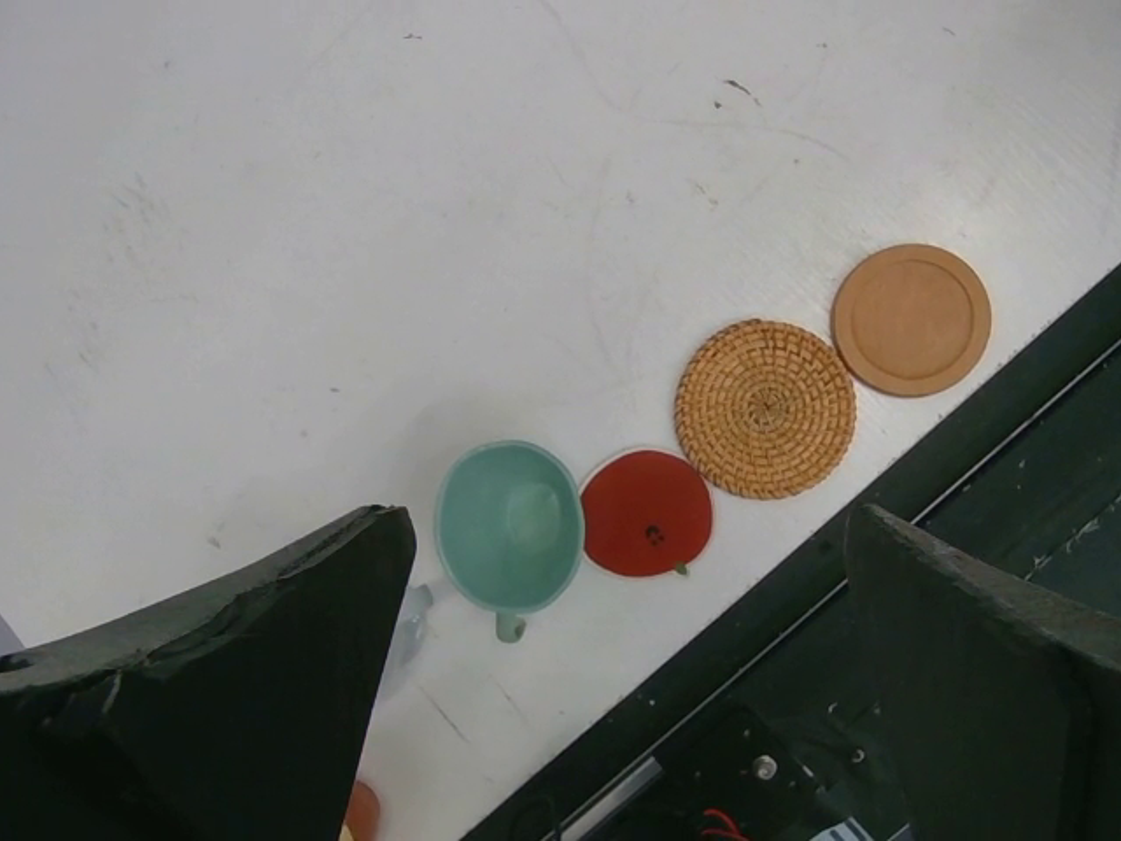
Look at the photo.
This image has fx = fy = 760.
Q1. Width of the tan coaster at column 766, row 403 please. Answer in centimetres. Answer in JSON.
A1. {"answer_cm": 10.6}

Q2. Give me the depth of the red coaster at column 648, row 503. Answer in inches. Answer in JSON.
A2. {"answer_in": 18.6}

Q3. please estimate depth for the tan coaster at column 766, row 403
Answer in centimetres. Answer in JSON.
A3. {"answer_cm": 45.9}

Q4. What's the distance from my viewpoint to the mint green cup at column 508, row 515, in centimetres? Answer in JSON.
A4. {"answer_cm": 47.8}

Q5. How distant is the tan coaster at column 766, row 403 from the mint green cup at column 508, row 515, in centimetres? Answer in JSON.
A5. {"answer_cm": 17.4}

